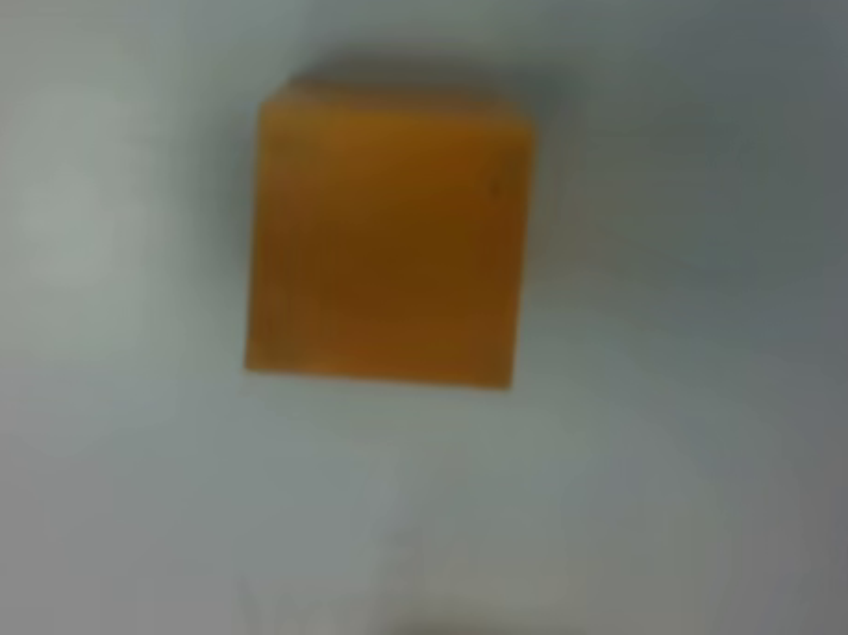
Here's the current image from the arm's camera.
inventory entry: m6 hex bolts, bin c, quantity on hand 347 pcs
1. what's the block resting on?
a plain pale grey surface
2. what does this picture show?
it's a blurry close view of an orange block with a square face against a plain pale grey surface.
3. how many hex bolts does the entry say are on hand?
the entry lists 347 pcs on hand.
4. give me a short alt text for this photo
blurry orange cube on pale grey
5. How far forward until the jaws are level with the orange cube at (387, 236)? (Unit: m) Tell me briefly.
0.051 meters.
